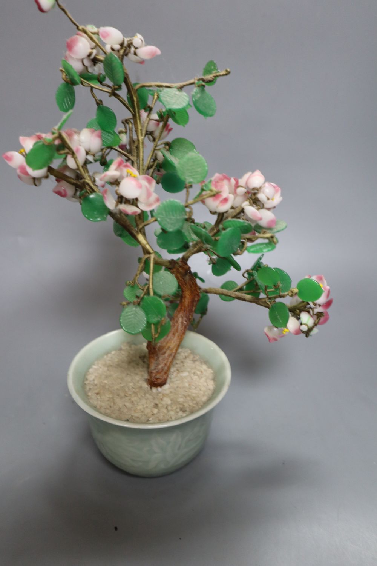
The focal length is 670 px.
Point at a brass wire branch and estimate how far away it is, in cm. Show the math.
Location: (185, 82)
Edge pixels: (135, 88), (229, 73)
Span in the image = sqrt((229 - 135)**2 + (88 - 73)**2) = 95 px
True span ~ 8.3 cm
Depth = focal length * true span / span in the image = 670 * 8.3 / 95 = 58.5 cm
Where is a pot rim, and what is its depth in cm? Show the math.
Location: (158, 424)
Edge pixels: (69, 390), (229, 385)
Span in the image = sqrt((229 - 69)**2 + (390 - 385)**2) = 160 px
True span ~ 15.5 cm
Depth = focal length * true span / span in the image = 670 * 15.5 / 160 = 64.9 cm
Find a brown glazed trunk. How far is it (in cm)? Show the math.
Location: (177, 327)
Edge pixels: (155, 386), (186, 262)
Span in the image = sqrt((186 - 155)**2 + (386 - 262)**2) = 128 px
True span ~ 13.2 cm
Depth = focal length * true span / span in the image = 670 * 13.2 / 128 = 69.1 cm
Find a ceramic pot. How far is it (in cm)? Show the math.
Location: (149, 436)
Edge pixels: (71, 394), (209, 425)
Span in the image = sqrt((209 - 71)**2 + (425 - 394)**2) = 141 px
True span ~ 14.1 cm
Depth = focal length * true span / span in the image = 670 * 14.1 / 141 = 67.0 cm
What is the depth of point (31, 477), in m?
0.69
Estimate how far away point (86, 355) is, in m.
0.73
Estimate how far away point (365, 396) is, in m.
0.80
